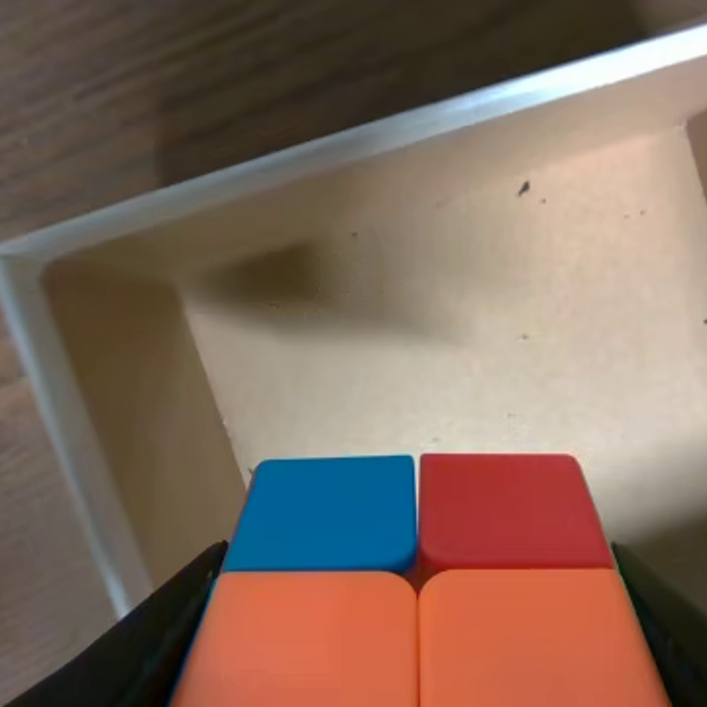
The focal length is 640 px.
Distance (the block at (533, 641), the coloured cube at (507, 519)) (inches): 0.7
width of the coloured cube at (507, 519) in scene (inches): 0.9
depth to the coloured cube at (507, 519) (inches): 3.2
